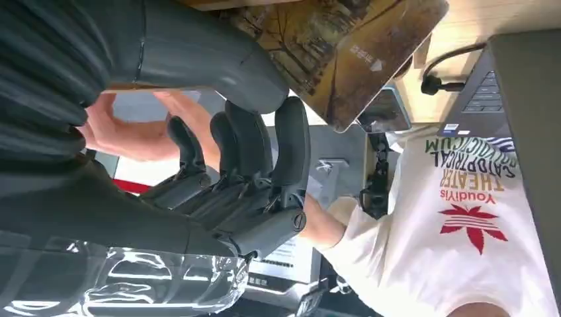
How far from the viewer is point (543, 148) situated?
0.20m

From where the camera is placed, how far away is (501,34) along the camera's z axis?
27.2cm

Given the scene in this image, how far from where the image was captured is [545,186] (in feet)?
0.59

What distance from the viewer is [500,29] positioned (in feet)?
0.88

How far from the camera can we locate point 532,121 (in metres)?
0.21

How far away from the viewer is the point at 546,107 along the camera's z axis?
0.21 m

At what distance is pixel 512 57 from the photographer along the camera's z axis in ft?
0.82

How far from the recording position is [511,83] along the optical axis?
233mm

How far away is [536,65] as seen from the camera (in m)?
0.24
